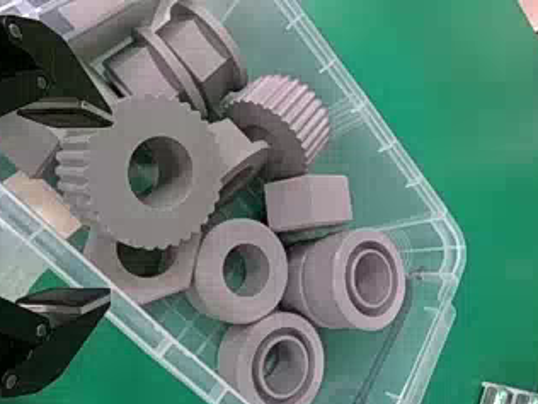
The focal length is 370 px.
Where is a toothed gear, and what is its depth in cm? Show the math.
Pixel: (150, 220)
Endpoints: (78, 217), (209, 135)
Span in pixels = sqrt((209 - 78)^2 + (217 - 135)^2) = 155 px
Real span ≈ 10.5 cm
Depth = focal length * real span / span in pixels = 370 * 10.5 / 155 = 25.1 cm
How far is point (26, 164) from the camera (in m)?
0.260
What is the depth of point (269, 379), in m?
0.385
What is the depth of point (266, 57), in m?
0.361
